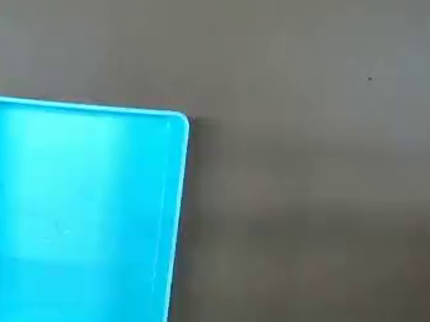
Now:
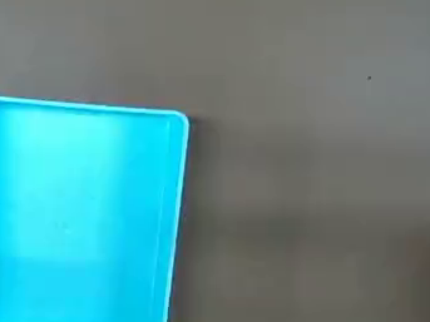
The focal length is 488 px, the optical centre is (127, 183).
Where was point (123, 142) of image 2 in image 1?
[123, 142]
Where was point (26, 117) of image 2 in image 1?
[27, 117]
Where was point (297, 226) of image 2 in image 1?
[297, 226]
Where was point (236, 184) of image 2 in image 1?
[236, 185]
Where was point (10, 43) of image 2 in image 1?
[10, 43]
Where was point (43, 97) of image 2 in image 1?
[43, 97]
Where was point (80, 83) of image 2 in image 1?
[80, 83]
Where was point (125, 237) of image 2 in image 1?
[125, 237]
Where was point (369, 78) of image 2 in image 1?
[369, 79]
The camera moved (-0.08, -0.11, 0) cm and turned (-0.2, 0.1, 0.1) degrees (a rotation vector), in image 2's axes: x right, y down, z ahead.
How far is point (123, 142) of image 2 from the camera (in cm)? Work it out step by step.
Same point in image 1: (123, 142)
Lens distortion: small
Without the rotation = (123, 142) rotated by (0.2, -0.1, -0.1) degrees = (122, 140)
Parallax in y = 140 − 142 = -2 px, too small to triangulate
Depth by eye ≈ 57.2 cm
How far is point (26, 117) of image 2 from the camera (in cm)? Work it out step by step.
Same point in image 1: (27, 117)
Lens distortion: small
Without the rotation = (27, 117) rotated by (0.2, -0.1, -0.1) degrees = (26, 115)
Parallax in y = 115 − 117 = -2 px, too small to triangulate
Depth by eye ≈ 57.0 cm
